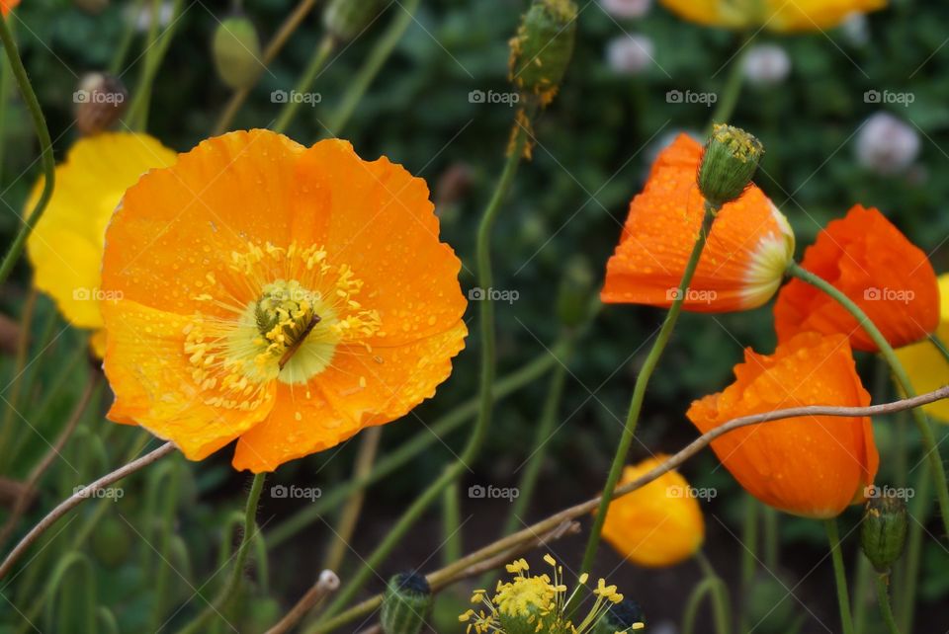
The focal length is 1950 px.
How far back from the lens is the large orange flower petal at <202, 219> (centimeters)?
About 43.6 cm.
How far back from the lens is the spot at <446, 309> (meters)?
I'd estimate 0.430 m.
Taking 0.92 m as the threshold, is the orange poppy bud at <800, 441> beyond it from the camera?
Nope
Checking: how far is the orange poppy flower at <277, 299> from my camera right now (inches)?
Close to 17.5 in.
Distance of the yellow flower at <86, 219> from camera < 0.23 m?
Nope
